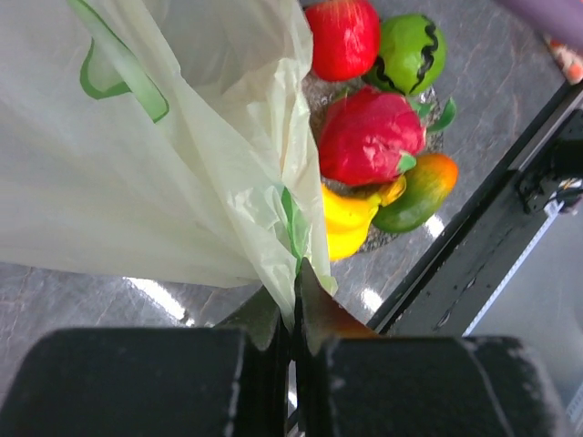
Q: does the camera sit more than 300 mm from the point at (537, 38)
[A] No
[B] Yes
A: B
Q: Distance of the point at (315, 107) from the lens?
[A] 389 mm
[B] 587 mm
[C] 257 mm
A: A
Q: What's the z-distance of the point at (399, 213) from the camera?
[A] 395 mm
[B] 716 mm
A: A
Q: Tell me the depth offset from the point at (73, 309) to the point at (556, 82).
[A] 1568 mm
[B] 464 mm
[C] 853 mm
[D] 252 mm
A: D
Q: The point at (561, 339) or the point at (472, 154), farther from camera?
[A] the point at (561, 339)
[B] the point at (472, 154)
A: A
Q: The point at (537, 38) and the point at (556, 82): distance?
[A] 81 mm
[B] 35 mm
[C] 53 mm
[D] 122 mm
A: A
